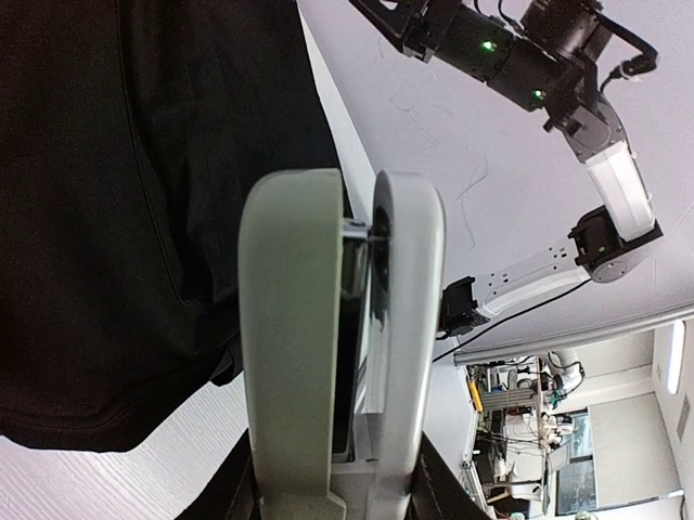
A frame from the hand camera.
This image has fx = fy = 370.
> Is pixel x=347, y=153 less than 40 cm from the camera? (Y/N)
N
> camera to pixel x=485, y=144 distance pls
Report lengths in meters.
about 0.668 m
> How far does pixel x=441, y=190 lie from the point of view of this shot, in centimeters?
about 74.1 cm
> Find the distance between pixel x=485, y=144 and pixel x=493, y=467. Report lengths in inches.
about 110.3 in
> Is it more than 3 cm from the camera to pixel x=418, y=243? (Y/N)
Y
